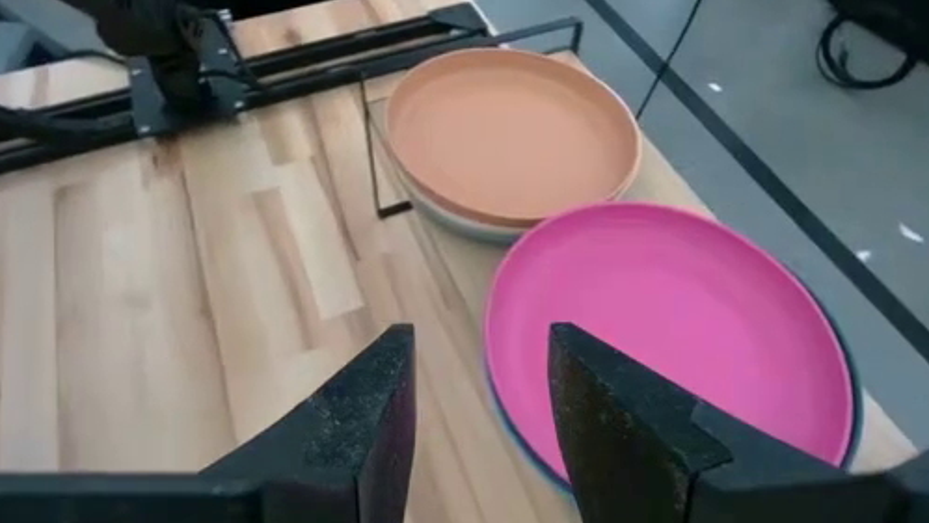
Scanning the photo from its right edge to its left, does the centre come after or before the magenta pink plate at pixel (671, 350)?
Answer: after
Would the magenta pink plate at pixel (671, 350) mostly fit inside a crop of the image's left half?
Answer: no
